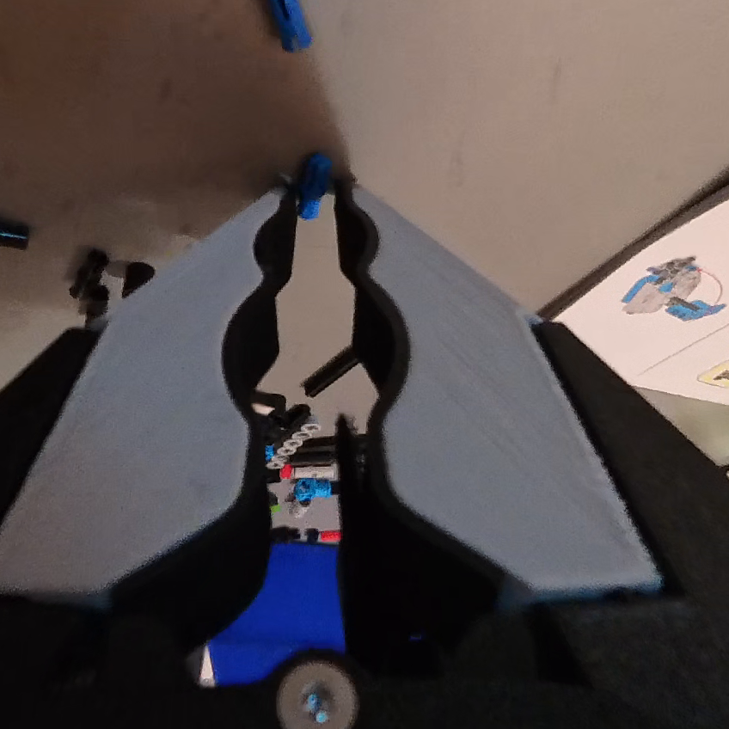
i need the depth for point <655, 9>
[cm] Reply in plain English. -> Measured from the camera, point <655, 9> is 11.6cm away.
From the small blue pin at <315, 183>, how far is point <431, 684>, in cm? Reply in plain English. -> The distance separating the small blue pin at <315, 183> and point <431, 684> is roughly 10.7cm.
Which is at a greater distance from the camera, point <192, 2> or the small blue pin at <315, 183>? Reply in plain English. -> Between point <192, 2> and the small blue pin at <315, 183>, the object deeper in the scene is the small blue pin at <315, 183>.
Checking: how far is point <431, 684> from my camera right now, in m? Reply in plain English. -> Point <431, 684> is at a depth of 0.058m.
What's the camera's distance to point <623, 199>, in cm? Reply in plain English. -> Point <623, 199> has a depth from the camera of 16.2cm.
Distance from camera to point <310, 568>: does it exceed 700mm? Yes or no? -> no
